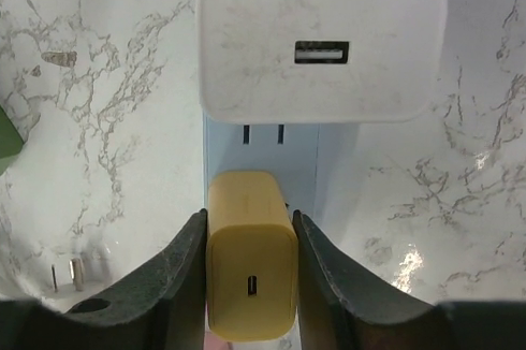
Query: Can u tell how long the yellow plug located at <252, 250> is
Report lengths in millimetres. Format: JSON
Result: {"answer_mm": 59}
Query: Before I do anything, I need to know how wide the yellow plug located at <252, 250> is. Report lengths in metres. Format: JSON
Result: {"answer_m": 0.03}
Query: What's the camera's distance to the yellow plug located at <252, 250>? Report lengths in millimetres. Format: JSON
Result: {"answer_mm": 120}
